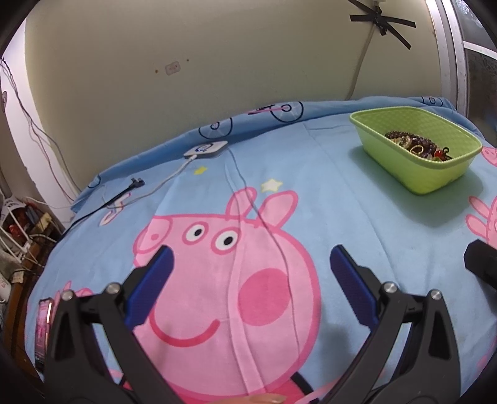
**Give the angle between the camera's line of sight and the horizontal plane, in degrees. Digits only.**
38

